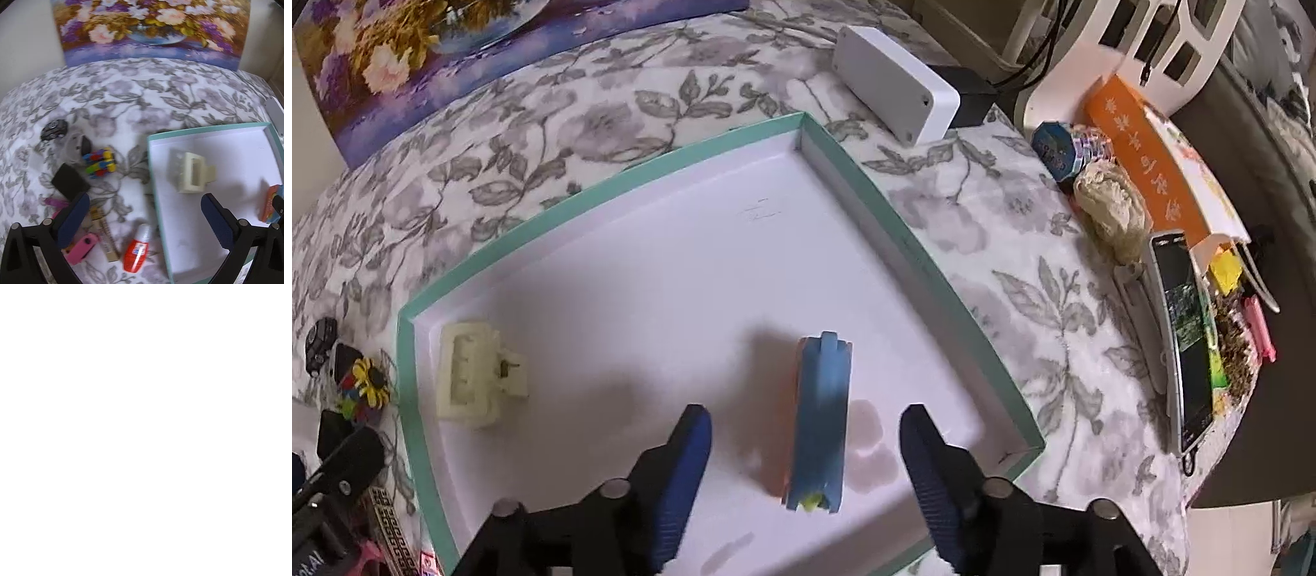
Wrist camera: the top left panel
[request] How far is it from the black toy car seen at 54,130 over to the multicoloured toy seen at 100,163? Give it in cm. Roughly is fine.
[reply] 13
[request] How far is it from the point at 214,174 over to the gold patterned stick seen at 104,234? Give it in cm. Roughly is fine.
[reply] 16
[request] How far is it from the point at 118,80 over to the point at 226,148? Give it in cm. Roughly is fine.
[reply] 28
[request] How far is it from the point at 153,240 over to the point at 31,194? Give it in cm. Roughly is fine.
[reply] 24
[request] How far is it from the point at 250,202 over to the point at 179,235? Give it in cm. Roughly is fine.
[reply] 13
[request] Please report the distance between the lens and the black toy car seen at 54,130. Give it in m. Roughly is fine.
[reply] 0.22
